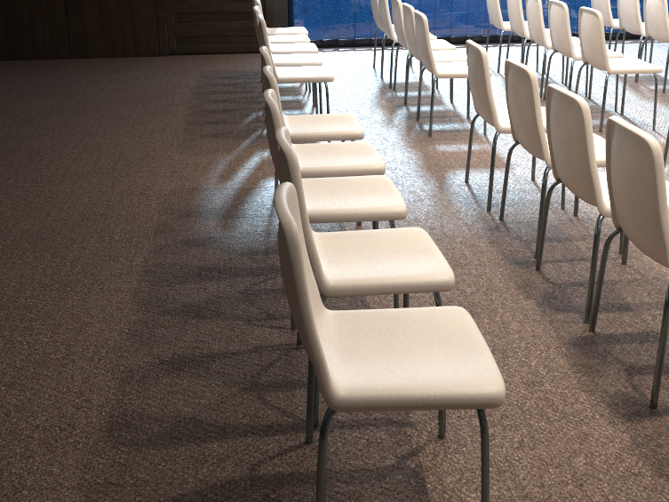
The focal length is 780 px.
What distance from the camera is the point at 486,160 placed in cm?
520

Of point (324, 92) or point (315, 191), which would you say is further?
point (324, 92)

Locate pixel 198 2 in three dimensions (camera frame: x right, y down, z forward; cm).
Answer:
(-164, -300, 908)

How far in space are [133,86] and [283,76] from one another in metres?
2.66

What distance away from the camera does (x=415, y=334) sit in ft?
7.13

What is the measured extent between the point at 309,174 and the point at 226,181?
1432mm

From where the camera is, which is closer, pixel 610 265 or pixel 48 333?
pixel 48 333

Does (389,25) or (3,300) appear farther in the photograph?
(389,25)

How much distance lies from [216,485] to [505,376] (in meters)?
1.09

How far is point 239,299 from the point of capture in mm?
3362

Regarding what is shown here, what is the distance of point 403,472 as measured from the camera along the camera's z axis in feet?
7.78

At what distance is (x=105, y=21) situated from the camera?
29.6 ft

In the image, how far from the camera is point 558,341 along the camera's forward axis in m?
3.05

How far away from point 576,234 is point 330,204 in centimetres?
155

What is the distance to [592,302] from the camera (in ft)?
10.3

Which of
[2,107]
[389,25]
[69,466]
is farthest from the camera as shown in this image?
[389,25]

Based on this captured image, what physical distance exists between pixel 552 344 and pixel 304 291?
1.55 meters

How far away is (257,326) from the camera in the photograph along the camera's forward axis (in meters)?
3.15

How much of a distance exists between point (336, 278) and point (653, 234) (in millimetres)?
1025

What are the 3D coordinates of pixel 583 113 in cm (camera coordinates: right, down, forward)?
(93, -52, 291)

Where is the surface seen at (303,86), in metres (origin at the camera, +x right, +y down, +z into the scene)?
(-0.30, -1.61, 7.50)

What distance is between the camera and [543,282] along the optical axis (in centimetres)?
352

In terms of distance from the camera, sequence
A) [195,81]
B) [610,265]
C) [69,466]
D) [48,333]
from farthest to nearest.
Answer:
[195,81], [610,265], [48,333], [69,466]
